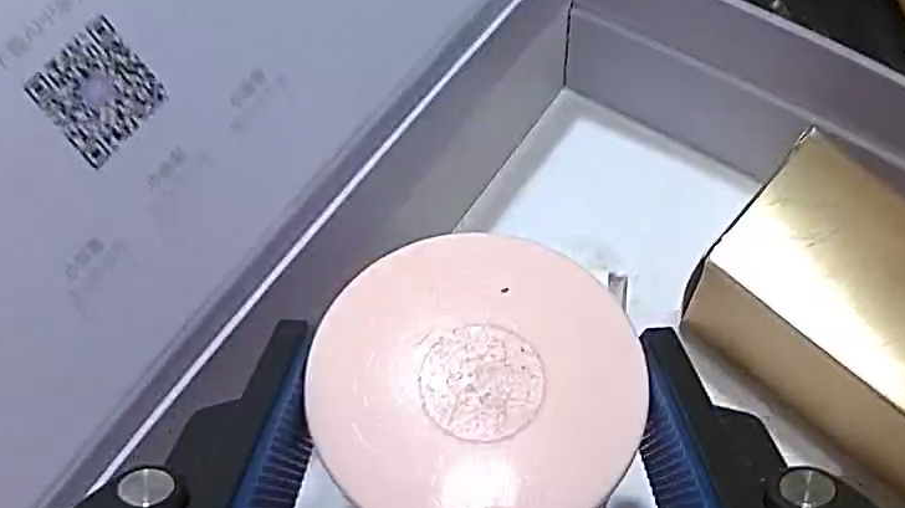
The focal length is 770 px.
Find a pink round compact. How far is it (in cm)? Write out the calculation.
Position in the image: (474, 376)
Opposite edges: (305, 394), (647, 394)
Size in the image = 647 − 305 = 342 px
Physical size ≈ 4.8 cm
Distance = focal length × physical size / size in the image = 770 × 4.8 / 342 = 10.8 cm
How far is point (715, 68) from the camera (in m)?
0.184
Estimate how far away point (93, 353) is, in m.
0.113
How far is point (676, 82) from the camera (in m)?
0.195
